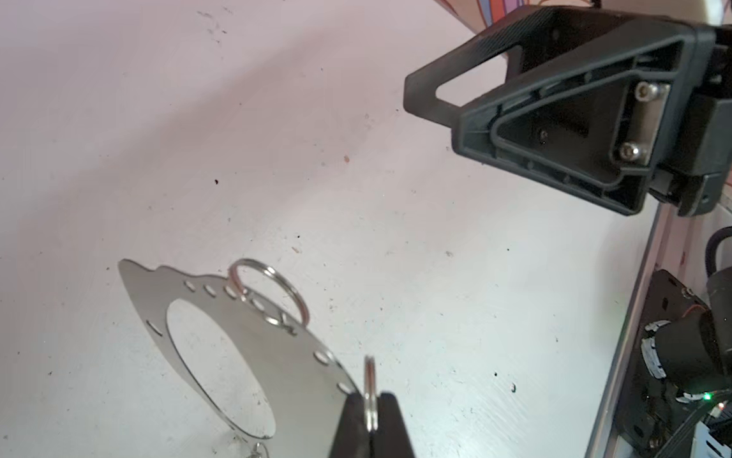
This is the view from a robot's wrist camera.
In the real scene, point x=186, y=411 and the table at pixel x=17, y=134 are separated by 10.0in, point to point.
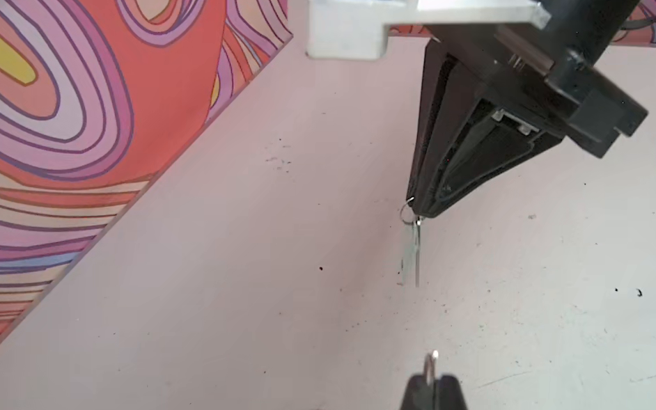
In the real scene, point x=342, y=376 and the worktop at pixel x=265, y=309 are separated by 4.6in, point to point.
